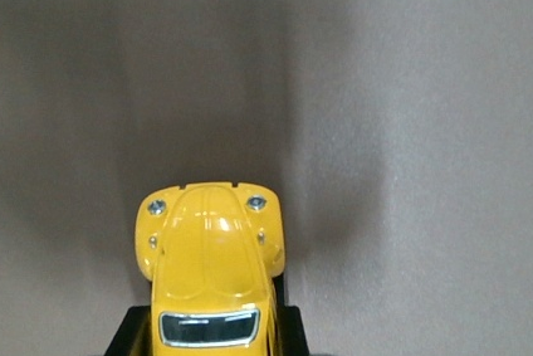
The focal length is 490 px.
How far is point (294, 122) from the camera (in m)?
0.159
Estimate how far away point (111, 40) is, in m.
0.157
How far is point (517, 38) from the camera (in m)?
0.151
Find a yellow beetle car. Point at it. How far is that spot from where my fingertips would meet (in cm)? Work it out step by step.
Where the fingertips would meet: pixel (214, 328), depth ≈ 16.4 cm
Yellow beetle car: pixel (209, 238), depth ≈ 13.4 cm
Ahead = object depth − fingertip depth = 13.4 − 16.4 = -3.0 cm
Right of the fingertips ≈ 0.0 cm
Down from the fingertips ≈ -3.6 cm
Total distance = √(ahead² + right² + down²) = √((-3.0)² + 0.0² + (-3.6)²) = 4.7 cm
